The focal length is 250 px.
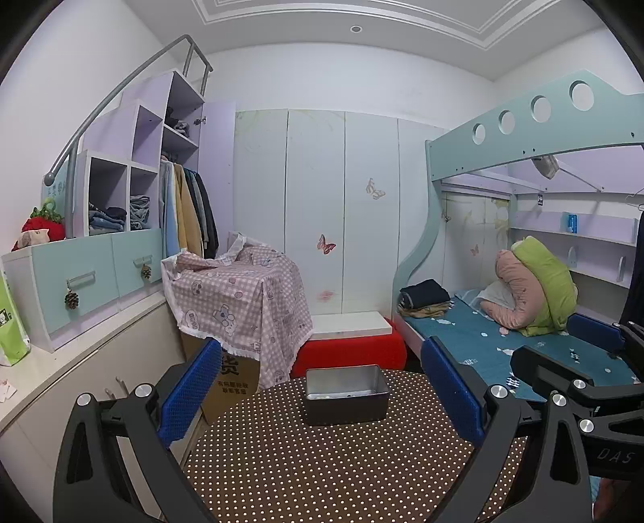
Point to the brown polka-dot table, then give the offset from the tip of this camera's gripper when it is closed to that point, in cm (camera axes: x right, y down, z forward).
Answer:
(322, 475), offset (-0.1, 26.4, 14.2)

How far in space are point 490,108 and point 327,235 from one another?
206.1 centimetres

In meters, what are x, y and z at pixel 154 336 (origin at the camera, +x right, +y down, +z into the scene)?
(-0.659, 0.257, 0.787)

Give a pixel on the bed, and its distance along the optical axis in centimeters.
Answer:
(503, 342), 108.5 centimeters

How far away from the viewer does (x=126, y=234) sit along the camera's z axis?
0.74 metres

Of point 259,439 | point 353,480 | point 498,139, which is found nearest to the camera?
point 353,480

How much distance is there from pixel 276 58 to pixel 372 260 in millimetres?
1783

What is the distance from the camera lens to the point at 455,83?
153.7 cm

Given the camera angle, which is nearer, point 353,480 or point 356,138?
point 353,480

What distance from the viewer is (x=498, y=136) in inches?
33.24

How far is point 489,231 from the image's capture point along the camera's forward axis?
1.78 m

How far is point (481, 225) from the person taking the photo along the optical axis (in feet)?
5.78

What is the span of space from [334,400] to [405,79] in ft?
7.28

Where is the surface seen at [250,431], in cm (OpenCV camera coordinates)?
(-12.8, 28.4, 35.8)

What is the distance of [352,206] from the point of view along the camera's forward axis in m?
1.67

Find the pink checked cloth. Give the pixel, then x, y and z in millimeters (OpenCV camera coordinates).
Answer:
[242,298], at (-313, 107, 920)

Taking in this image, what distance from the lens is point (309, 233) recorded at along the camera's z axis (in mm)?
1682

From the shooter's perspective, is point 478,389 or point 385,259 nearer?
point 478,389

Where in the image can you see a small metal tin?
[347,393]

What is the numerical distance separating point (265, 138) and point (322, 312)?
130.8 cm

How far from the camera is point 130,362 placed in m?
0.60
